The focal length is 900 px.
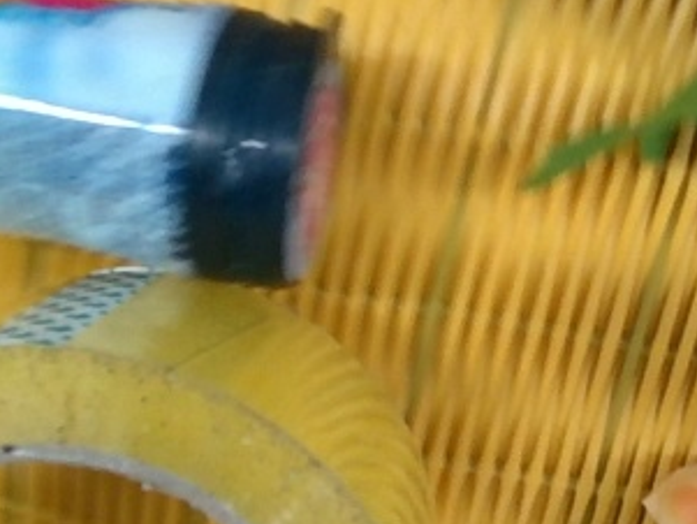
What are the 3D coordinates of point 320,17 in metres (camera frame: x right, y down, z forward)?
(-0.005, -0.049, 0.182)

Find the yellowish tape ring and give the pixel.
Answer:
(172,439)

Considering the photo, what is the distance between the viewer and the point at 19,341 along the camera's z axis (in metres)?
0.120

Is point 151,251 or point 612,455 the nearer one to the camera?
point 151,251

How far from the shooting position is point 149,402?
11.9cm

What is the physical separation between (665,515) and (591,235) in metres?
0.061

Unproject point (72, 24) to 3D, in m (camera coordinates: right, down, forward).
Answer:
(-0.042, -0.036, 0.143)

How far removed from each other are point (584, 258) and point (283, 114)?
78 mm

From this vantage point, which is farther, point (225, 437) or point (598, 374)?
point (598, 374)

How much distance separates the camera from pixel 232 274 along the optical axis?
0.497ft

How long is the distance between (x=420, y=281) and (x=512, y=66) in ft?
0.159

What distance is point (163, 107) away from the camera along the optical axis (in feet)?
0.454

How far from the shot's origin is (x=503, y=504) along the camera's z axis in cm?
19.8

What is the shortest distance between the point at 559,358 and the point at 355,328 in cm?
4.4

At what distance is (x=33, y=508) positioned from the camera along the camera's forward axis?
218mm

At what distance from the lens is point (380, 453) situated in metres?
0.143

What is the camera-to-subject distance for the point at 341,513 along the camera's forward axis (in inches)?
4.82

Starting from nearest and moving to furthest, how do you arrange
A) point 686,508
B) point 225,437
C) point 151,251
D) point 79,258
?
point 225,437
point 151,251
point 686,508
point 79,258
